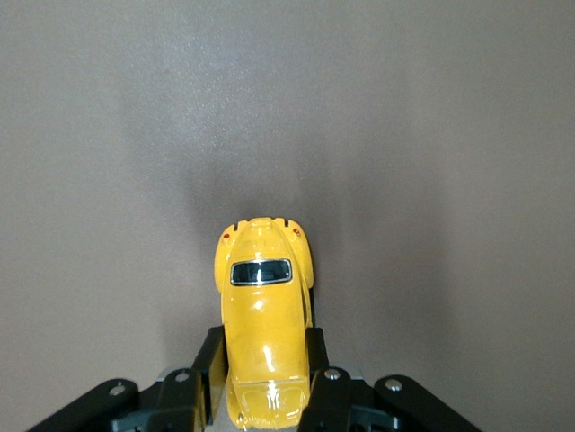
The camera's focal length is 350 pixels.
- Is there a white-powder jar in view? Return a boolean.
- False
- Give the pixel coordinates of the yellow beetle car. Answer "not visible" if you can't see it.
- (264, 316)
